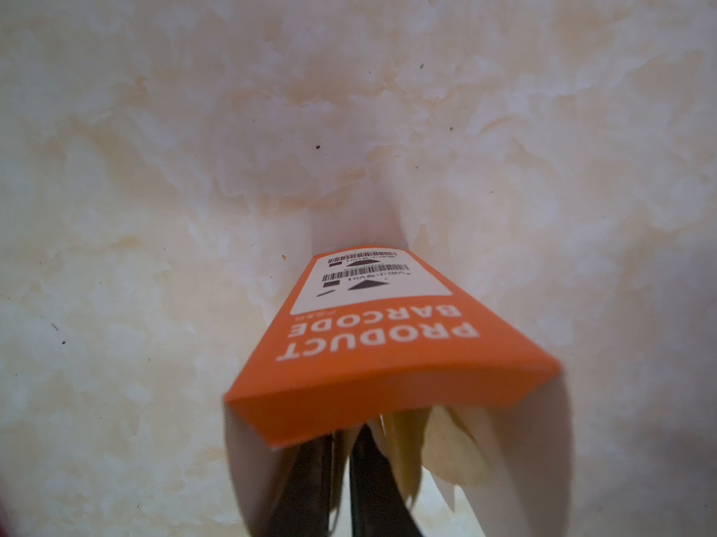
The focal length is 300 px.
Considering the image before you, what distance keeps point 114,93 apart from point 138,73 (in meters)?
0.02

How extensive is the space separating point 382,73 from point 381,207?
61 mm

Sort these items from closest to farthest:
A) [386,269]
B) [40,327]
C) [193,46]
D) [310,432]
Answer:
[310,432] → [386,269] → [193,46] → [40,327]

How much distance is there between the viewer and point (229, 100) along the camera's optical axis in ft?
0.48

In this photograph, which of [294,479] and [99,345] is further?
[99,345]

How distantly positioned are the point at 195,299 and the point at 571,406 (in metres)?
0.22

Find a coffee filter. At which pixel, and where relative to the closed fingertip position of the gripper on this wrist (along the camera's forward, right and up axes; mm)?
[336, 470], offset (-20, 2, 1)

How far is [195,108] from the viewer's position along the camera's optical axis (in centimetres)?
14.5

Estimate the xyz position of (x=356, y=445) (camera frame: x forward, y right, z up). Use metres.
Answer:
(0.076, -0.001, -0.041)

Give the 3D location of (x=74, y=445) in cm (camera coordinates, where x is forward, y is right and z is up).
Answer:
(18.1, -17.9, -10.4)

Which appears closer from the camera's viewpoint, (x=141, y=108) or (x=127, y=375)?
(x=141, y=108)

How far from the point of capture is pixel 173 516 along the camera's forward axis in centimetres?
19.1

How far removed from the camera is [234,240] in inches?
6.22

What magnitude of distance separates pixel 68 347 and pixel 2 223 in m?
0.07

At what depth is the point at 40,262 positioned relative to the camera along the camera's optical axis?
0.521ft

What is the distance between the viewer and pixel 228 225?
157 mm

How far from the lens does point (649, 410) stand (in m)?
0.18

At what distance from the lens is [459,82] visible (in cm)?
14.7
